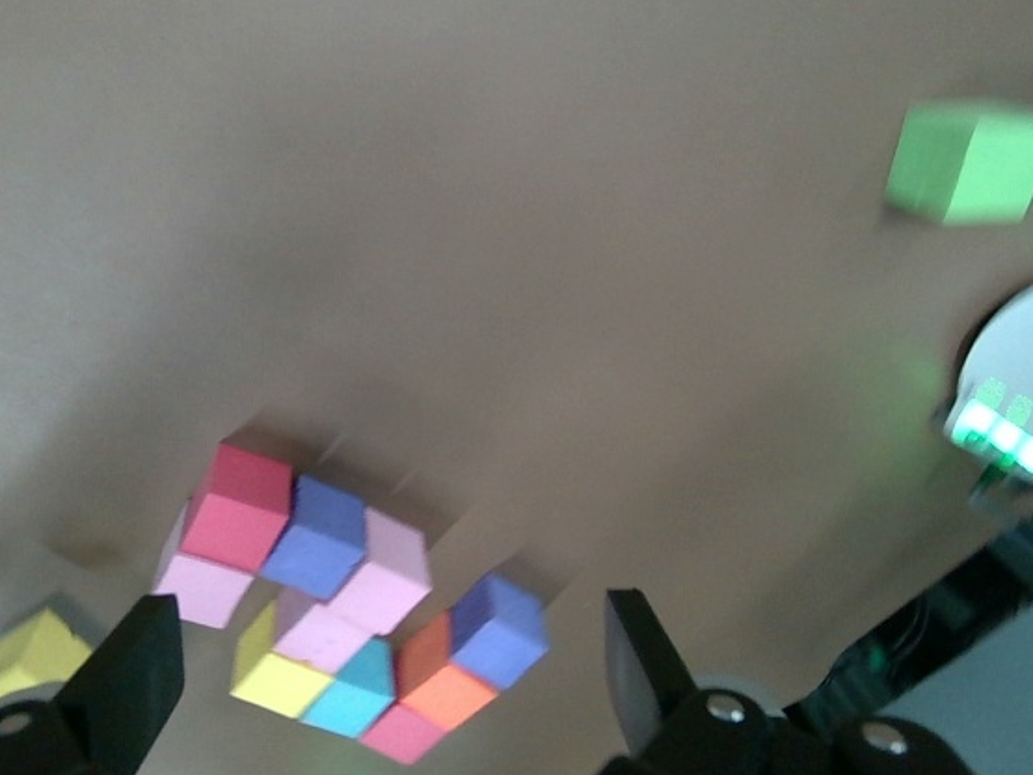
- Measured horizontally, which side edge of the photo is a shorter distance from the green cube at column 965, row 153: right or left?
- right
- Would the NumPy slice img[:, :img.shape[1] // 2] include the light blue block at column 360, row 693?
- yes
